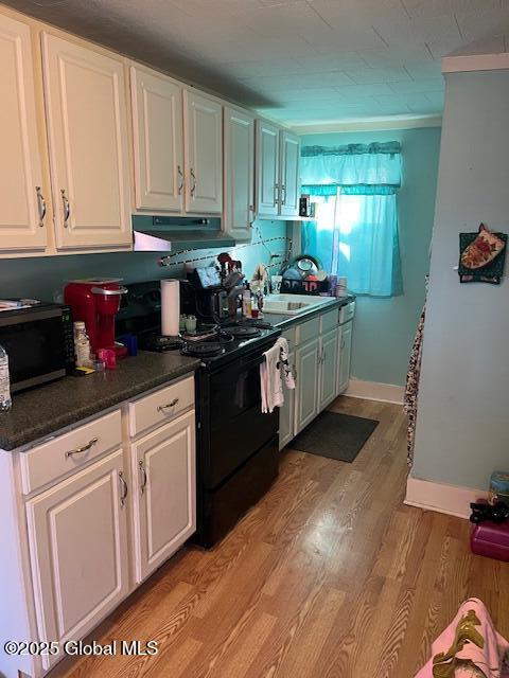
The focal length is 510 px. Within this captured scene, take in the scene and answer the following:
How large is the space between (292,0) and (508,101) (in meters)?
1.18

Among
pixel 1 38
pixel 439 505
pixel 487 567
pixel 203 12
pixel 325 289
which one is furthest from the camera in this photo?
pixel 325 289

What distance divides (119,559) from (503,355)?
2.00 meters

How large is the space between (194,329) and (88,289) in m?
0.76

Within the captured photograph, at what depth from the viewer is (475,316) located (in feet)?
8.46

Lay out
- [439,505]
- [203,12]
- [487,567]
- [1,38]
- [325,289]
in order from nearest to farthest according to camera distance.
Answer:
[1,38] < [203,12] < [487,567] < [439,505] < [325,289]

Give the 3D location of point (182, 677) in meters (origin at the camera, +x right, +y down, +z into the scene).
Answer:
(-0.25, 1.16, 1.75)

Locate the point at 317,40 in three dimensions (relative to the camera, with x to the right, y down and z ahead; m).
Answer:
(0.27, -1.29, 2.21)

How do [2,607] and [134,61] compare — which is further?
[134,61]

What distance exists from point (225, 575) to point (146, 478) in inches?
25.7

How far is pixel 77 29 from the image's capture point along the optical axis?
2154mm

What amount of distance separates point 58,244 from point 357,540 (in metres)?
1.94

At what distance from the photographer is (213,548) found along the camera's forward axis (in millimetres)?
2432

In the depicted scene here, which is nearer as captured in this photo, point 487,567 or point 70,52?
point 70,52

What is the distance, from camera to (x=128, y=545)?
1.94 meters

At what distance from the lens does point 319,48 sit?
2.30 m

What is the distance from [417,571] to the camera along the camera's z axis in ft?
7.59

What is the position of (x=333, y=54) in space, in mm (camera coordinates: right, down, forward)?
(369, -1328, 2383)

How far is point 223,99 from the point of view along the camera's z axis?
9.89 feet

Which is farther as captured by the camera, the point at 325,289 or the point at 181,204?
the point at 325,289

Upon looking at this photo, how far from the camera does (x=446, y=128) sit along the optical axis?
8.16ft

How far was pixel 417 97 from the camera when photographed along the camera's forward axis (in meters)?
3.26

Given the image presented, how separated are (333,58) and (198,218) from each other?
1007 millimetres
